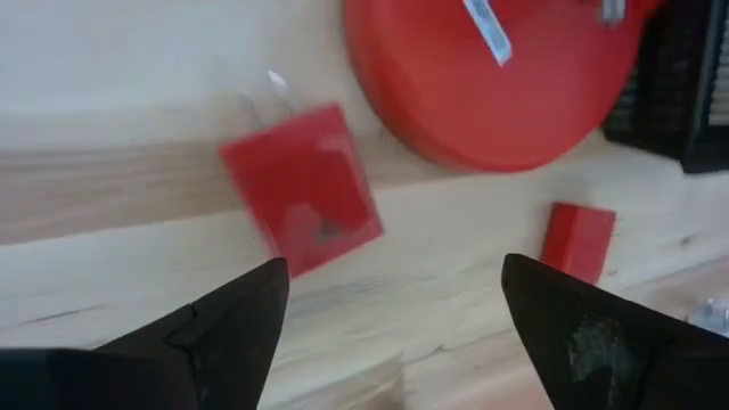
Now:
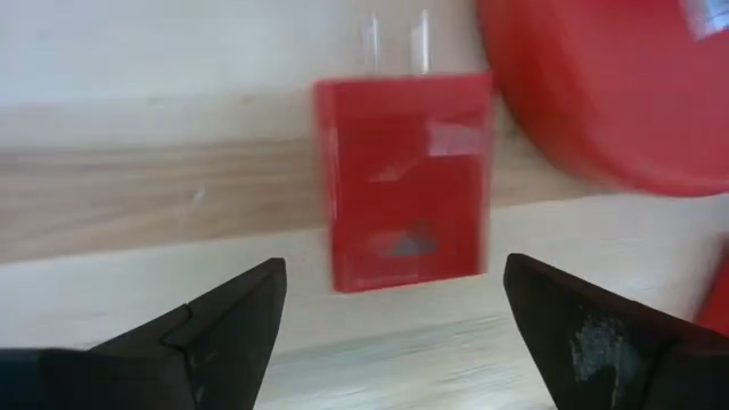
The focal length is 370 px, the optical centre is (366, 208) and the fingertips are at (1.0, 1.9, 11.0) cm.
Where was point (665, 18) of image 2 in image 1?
[475, 51]
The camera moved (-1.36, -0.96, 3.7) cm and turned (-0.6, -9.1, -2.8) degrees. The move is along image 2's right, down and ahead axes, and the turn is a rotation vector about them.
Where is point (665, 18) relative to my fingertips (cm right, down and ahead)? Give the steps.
Match in image 1: (475, 51)
Lens distortion: small
Corrected for the turn = (475, 51) rotated by (0.6, 9.1, 2.8) degrees = (552, 43)
Parallax in x = 552 − 665 = -113 px
Pixels from centre = 552 − 366 = 186 px
Depth = (focal length × move right − pixels from centre × move ahead) ÷ parallax = (370 × (-1.36) − 186 × 3.7) ÷ (-113) = (-503.2 − 688.2) ÷ (-113) = -1191.4 ÷ (-113) = 10.5 cm
Right of the camera ≈ 8.6 cm
Down from the camera ≈ -5.5 cm
From the fingertips = (right, down, depth) − fingertips = (8.6, -5.5, 10.5) − (1.0, 1.9, 11.0) = (7.6, -7.4, -0.5) cm
Between the fingers? no
